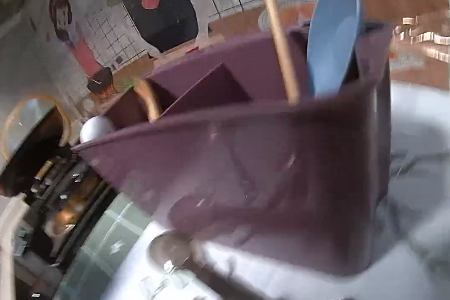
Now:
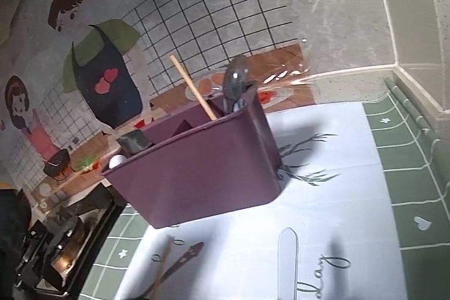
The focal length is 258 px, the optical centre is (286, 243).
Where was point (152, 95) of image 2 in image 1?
[212, 17]
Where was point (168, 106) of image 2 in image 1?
[232, 33]
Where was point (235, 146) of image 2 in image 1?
[304, 188]
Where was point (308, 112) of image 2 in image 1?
[440, 103]
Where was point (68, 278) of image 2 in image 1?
[61, 246]
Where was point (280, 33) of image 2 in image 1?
out of view
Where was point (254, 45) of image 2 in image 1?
out of view
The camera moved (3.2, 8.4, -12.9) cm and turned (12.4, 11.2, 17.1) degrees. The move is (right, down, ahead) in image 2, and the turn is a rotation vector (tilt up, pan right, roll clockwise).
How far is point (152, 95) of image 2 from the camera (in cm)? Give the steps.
Same point in image 1: (212, 17)
Lens distortion: too large to triangulate
Depth by eye ~ 39.4 cm
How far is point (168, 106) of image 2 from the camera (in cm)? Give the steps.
Same point in image 1: (232, 33)
Lens distortion: too large to triangulate
Depth by eye ~ 41.5 cm
